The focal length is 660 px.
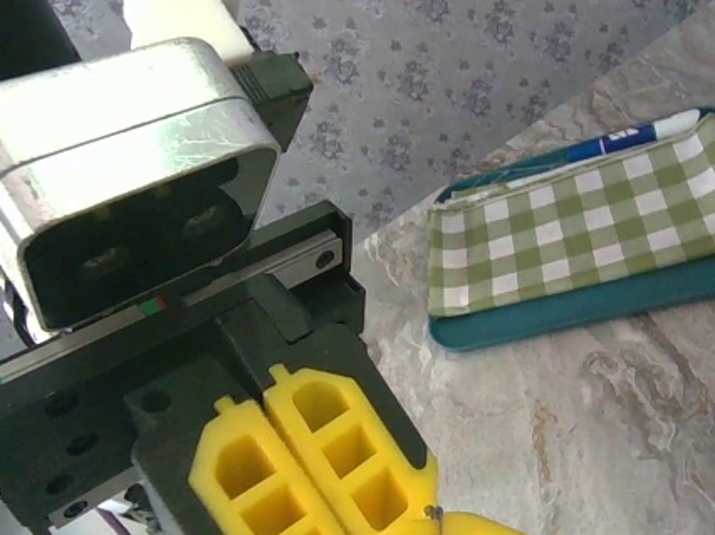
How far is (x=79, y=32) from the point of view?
60.6 centimetres

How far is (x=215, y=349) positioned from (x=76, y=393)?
29 millimetres

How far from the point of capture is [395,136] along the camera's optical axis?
763 millimetres

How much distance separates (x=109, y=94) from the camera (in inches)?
3.94

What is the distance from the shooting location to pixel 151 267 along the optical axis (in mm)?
123

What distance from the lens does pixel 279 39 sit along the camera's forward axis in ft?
2.170

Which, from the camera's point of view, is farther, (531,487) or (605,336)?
(605,336)

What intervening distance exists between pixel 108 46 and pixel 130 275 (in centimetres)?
56.4

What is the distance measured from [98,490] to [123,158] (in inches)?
4.26

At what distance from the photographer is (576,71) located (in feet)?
2.593

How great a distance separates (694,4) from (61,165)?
890 millimetres

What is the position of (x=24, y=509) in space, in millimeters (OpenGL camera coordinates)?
(-75, -55, -154)

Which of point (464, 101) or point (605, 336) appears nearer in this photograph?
point (605, 336)

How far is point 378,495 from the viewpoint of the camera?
141mm

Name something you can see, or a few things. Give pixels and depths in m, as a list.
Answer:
- pen (631, 138): 0.622 m
- checked pouch (606, 233): 0.576 m

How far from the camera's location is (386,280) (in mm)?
694

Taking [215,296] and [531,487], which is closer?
[215,296]

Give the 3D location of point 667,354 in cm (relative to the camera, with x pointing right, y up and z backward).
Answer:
(24.1, -6.8, -48.3)
